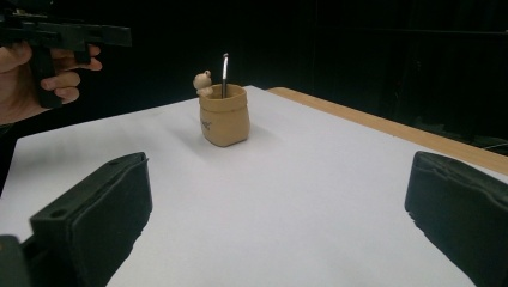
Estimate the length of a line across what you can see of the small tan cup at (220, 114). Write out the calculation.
Physical size: about 7.1 cm
Edge pixels: (200, 117), (247, 112)
Size in pixels = sqrt((247 - 200)^2 + (117 - 112)^2) = 47 px
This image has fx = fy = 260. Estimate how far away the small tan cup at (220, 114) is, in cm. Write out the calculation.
Distance from the camera = focal length * physical size / size in pixels = 260 * 7.1 / 47 = 39.3 cm
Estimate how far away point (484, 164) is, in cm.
35.5
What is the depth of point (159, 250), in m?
0.23
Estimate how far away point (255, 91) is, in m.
0.65
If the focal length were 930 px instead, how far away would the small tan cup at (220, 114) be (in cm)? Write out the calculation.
Distance from the camera = focal length * physical size / size in pixels = 930 * 7.1 / 47 = 140.5 cm
